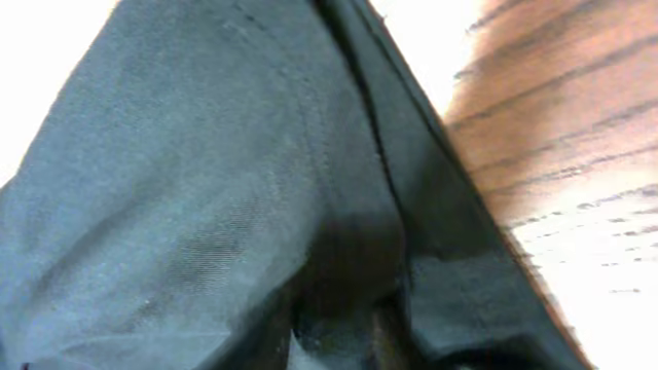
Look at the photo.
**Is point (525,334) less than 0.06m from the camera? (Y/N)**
N.

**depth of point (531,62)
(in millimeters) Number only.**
68

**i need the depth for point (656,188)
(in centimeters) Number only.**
7.1

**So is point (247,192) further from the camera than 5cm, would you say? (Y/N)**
Y.

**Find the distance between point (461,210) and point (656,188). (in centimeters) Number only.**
3.9

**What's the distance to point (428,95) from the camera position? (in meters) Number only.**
0.078

